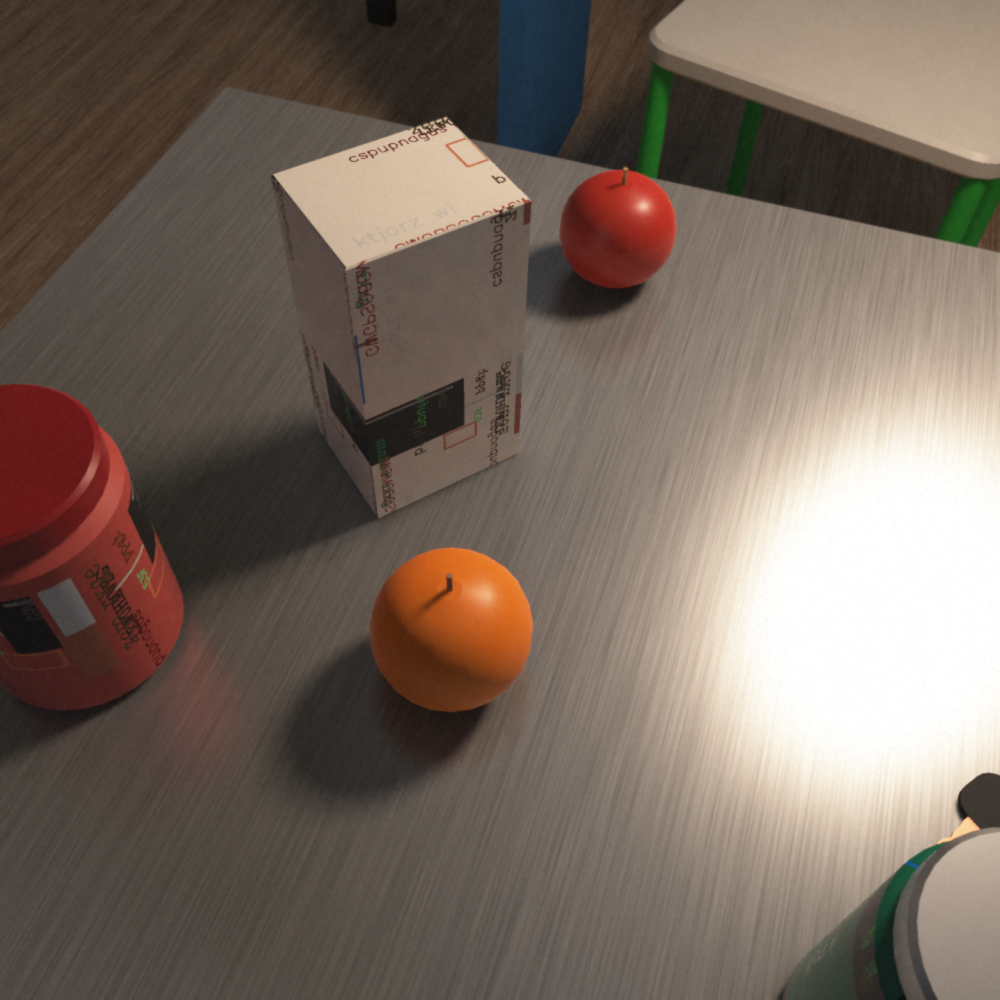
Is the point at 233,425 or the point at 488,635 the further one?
the point at 233,425

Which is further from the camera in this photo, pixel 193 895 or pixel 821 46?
pixel 821 46

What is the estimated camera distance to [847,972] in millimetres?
299

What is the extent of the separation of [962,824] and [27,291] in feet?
5.08

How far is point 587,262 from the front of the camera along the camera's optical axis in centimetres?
58.0

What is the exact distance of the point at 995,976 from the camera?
25.6 cm

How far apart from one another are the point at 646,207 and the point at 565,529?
196 mm

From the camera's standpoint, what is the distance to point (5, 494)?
0.36 metres

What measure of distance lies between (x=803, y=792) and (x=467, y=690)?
14.9 centimetres

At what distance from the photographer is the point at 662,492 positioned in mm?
518

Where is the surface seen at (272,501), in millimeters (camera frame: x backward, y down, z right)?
(-510, 1, -115)

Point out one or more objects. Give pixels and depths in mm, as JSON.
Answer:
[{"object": "box", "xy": [410, 307], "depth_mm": 410}]

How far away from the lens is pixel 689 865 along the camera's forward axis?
1.328ft

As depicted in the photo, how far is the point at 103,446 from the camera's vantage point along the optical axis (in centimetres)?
37.7

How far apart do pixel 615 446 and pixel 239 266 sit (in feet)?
0.86

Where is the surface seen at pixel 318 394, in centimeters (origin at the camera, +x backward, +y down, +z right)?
(-50.4, -5.3, -9.1)

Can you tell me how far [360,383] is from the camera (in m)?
0.43

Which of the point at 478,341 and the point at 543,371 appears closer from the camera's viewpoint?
the point at 478,341
